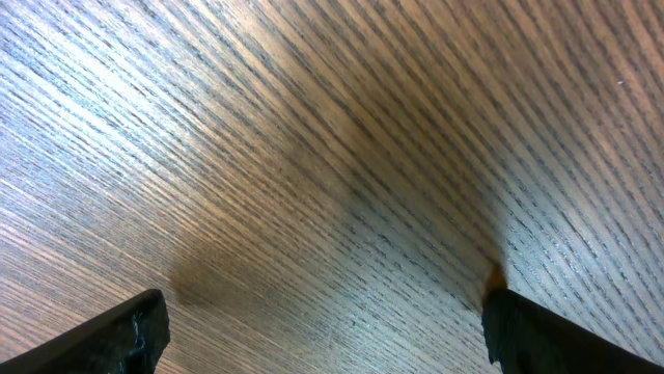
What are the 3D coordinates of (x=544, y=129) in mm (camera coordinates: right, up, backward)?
(47, 13, -75)

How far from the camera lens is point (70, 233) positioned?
0.095m

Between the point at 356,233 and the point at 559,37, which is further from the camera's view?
the point at 356,233

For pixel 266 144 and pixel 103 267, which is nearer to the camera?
pixel 266 144

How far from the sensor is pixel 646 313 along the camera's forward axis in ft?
0.324

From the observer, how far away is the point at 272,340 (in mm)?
112

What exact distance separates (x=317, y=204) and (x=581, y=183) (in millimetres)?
65

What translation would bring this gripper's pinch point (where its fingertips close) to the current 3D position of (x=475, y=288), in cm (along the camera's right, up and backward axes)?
(4.2, 0.5, -0.2)

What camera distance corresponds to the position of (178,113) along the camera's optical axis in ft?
0.253

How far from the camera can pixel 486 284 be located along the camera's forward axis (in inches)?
3.80

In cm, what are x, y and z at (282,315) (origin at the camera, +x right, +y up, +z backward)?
(-1.6, -4.0, -10.6)

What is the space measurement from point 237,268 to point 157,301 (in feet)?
0.073

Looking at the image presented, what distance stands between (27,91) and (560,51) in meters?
0.117

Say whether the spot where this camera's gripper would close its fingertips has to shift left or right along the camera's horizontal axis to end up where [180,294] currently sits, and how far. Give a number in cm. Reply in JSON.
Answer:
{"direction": "left", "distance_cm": 4.7}

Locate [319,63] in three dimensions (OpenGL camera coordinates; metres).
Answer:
(-0.003, 0.026, -0.071)

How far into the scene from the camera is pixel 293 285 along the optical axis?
10.0cm

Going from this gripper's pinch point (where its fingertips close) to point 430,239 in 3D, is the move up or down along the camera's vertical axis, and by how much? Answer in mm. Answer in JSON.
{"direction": "up", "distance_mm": 20}

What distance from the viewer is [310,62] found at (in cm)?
7.1

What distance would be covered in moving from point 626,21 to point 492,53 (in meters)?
0.025

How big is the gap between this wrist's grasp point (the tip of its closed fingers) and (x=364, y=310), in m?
0.014

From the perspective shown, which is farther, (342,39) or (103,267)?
(103,267)

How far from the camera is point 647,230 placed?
86 mm

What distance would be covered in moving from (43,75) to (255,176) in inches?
2.03

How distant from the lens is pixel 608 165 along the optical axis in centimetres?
7.9

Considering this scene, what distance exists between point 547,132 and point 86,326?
10.8 cm
